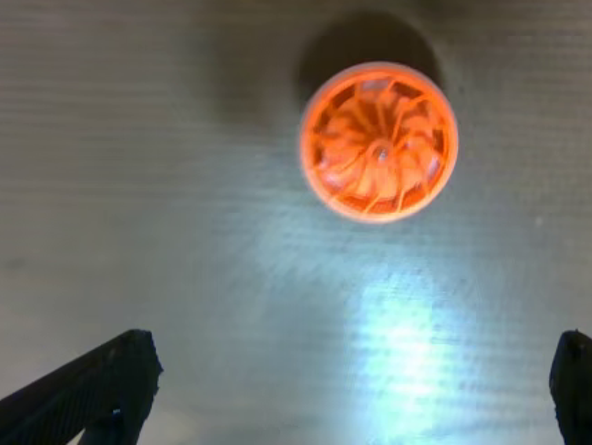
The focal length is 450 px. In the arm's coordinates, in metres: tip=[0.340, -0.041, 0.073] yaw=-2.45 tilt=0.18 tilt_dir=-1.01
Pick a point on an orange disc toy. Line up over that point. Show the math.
Orange disc toy: at (378, 127)
Going straight down, the gripper lands at: (339, 222)
Offset right in the image ≈ 0.011 m
Offset up in the image ≈ 0.040 m
Image right, in the arm's axes = (cos(yaw), sin(yaw)) = (cos(-2.45), sin(-2.45)) = (-0.770, -0.638)
Image up, in the arm's axes = (-sin(yaw), cos(yaw)) = (0.638, -0.770)
Move = offset right × image right + offset up × image up = 0.011 × (-0.770, -0.638) + 0.040 × (0.638, -0.770) = (0.017, -0.038) m
New position = tip + move = (0.340, -0.041) + (0.017, -0.038) = (0.357, -0.079) m
Length of the move = √(0.017² + (-0.038)²) = 0.042 m
Lined up already (within 0.02 m)? 0.042 ≥ 0.02, so no
